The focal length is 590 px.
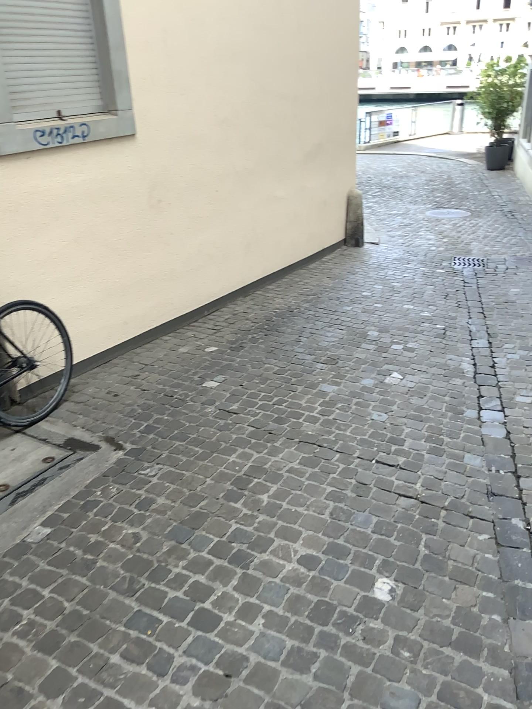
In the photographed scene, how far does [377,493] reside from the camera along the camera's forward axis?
261cm

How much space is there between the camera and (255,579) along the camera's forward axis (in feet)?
6.98

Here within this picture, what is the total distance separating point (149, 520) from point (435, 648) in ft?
3.92

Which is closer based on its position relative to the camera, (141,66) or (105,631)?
(105,631)

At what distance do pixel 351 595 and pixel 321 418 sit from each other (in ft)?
4.28

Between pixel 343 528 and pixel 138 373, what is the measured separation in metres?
1.93

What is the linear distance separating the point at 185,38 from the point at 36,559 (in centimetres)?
360

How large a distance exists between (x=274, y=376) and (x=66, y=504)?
1.61 m

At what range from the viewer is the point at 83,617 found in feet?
6.45

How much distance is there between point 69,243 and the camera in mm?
3582

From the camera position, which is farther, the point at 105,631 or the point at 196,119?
the point at 196,119

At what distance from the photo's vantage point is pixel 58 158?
11.1 feet

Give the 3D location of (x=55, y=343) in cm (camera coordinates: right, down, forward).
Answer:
(-126, -2, 356)

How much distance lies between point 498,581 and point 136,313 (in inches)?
117

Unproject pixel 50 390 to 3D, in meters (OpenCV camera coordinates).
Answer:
(-1.27, 0.26, 3.48)

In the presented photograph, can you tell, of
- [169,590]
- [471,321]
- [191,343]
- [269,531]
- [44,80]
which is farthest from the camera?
[471,321]

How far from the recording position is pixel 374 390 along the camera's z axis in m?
3.61

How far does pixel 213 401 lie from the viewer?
3.47 metres

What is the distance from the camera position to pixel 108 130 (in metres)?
3.68

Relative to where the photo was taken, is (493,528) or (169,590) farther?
(493,528)

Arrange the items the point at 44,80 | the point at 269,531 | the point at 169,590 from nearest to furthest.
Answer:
the point at 169,590
the point at 269,531
the point at 44,80

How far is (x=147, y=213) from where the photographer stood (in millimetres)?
4164

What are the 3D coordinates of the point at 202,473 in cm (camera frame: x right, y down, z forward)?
(-29, 60, 277)
